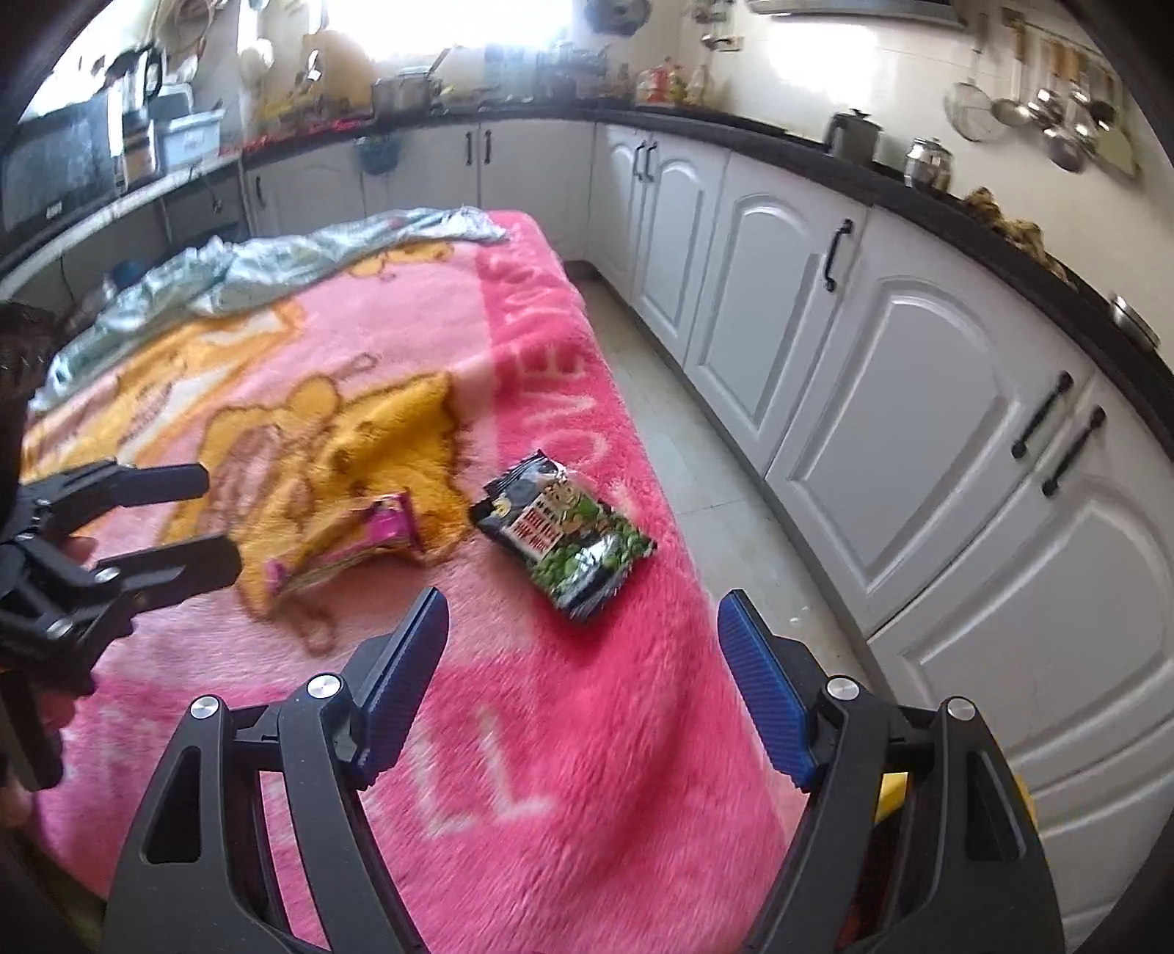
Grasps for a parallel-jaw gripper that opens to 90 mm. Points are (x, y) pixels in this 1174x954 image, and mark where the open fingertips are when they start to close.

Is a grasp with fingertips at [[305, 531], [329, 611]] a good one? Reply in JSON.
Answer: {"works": true}

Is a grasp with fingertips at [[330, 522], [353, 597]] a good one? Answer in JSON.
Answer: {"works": true}

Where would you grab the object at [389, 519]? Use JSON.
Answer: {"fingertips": [[312, 520], [335, 616]]}

